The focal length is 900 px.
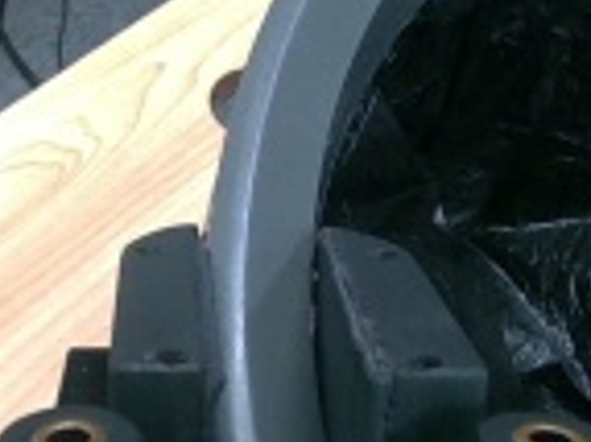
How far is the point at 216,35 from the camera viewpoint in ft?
1.668

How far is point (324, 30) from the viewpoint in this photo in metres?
0.122

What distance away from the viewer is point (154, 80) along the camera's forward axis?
484 millimetres

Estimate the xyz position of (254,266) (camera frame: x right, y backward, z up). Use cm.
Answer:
(-0.5, -9.9, -0.5)

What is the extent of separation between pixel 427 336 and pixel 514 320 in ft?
0.416

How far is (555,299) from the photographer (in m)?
0.209

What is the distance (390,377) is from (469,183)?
134mm

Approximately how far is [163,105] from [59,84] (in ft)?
0.184

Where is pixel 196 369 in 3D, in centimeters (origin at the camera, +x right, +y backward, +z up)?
(-0.9, -8.0, -1.4)

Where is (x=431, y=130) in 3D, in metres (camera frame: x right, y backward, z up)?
(0.027, -0.192, 0.018)

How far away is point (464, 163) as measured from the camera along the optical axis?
207mm

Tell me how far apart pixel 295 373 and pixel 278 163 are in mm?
26

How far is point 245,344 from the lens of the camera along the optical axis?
9.4 cm

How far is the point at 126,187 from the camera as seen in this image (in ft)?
1.450

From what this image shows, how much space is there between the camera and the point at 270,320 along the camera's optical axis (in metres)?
0.096

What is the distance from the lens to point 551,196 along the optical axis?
211 millimetres
